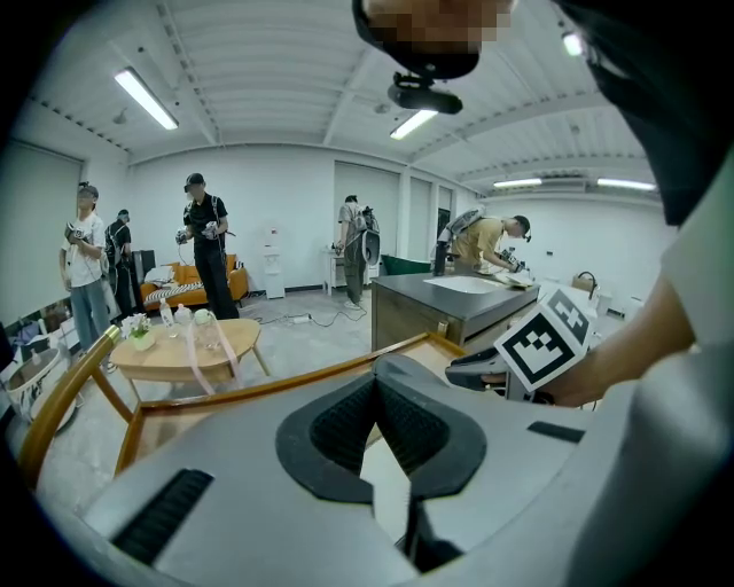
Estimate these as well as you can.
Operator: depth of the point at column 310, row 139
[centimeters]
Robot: 227.6 cm
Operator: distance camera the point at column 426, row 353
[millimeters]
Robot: 363 mm
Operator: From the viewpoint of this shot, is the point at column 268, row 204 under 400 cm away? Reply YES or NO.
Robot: YES
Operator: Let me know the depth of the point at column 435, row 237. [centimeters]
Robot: 409.9 cm
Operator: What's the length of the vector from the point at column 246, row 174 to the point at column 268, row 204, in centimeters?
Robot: 66.1 cm
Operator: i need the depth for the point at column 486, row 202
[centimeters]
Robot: 420.0 cm
